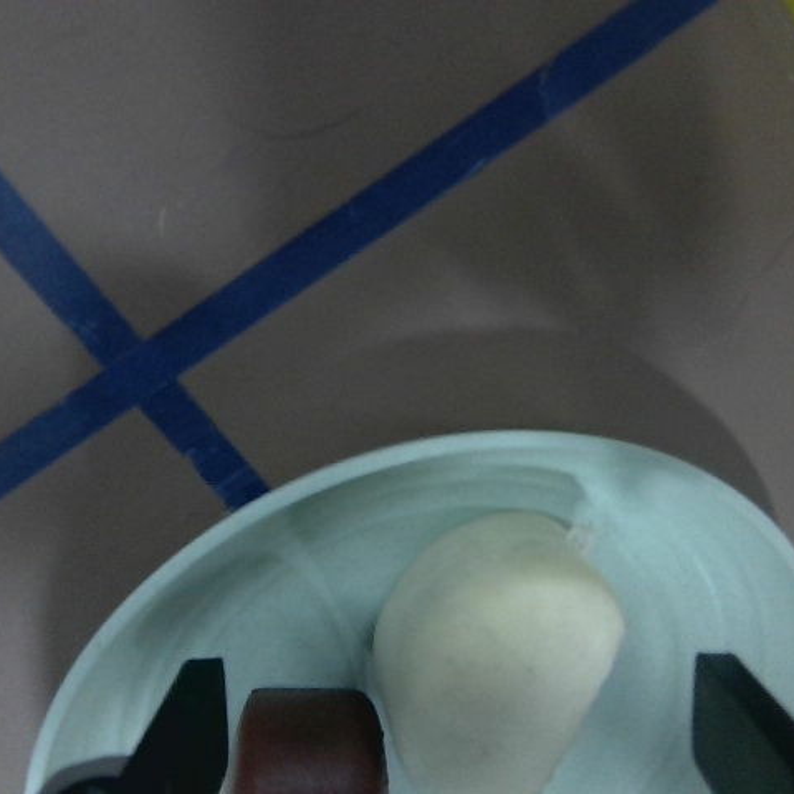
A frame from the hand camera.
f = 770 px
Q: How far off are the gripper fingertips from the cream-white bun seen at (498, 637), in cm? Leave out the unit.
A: 1.4
